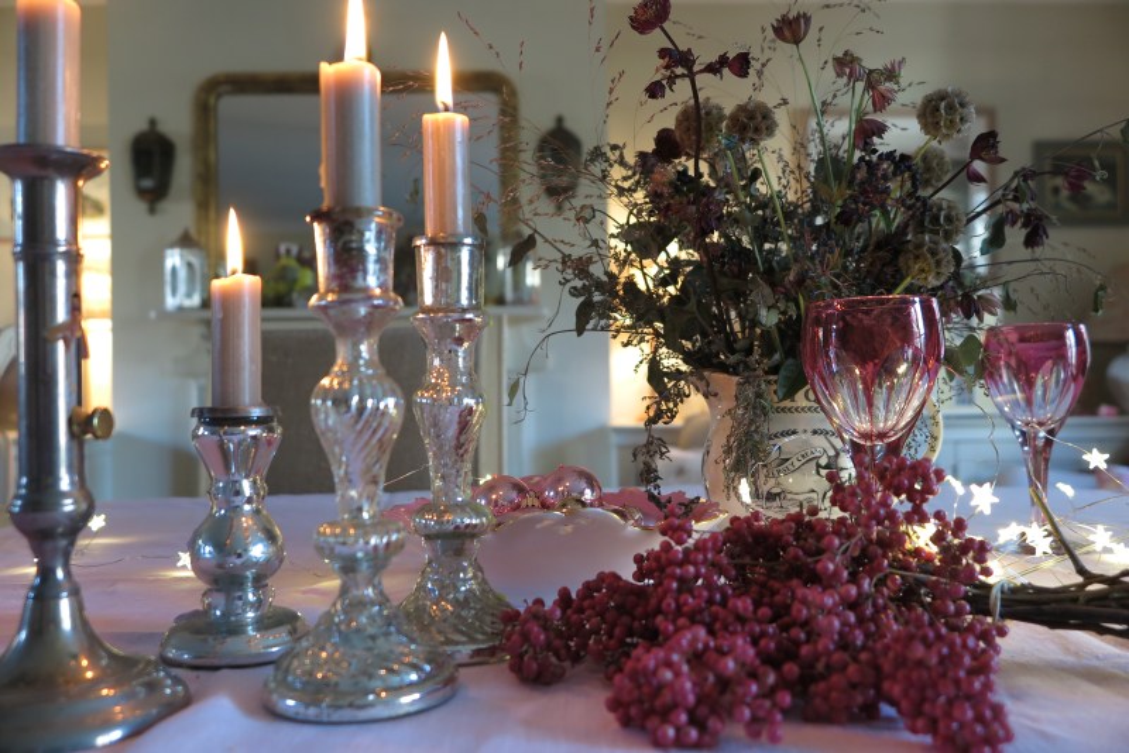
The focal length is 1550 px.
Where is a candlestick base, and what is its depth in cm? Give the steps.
Pixel: (234, 550)
Edges: (232, 666), (240, 409)
Apparent span = √((240 - 232)² + (666 - 409)²) = 257 px
Actual span ≈ 14.4 cm
Distance from the camera = focal length × actual span / apparent span = 1550 × 14.4 / 257 = 86.8 cm
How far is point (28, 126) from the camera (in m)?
0.737
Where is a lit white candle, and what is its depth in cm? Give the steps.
Pixel: (446, 158)
Edges: (443, 34), (448, 234)
Apparent span = √((448 - 443)² + (234 - 34)²) = 200 px
Actual span ≈ 11.0 cm
Distance from the camera = focal length × actual span / apparent span = 1550 × 11.0 / 200 = 85.2 cm
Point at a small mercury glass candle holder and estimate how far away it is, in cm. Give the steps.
Pixel: (357, 542)
Edges: (353, 207), (361, 719)
Apparent span = √((361 - 353)² + (719 - 207)²) = 512 px
Actual span ≈ 25.0 cm
Distance from the camera = focal length × actual span / apparent span = 1550 × 25.0 / 512 = 75.7 cm
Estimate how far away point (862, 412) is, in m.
1.005
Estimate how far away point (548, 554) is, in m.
0.943
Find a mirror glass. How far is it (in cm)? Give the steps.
Pixel: (287, 164)
Edges: (196, 178), (515, 147)
Apparent span = √((515 - 196)² + (178 - 147)²) = 321 px
Actual span ≈ 72.3 cm
Distance from the camera = focal length × actual span / apparent span = 1550 × 72.3 / 321 = 349.1 cm
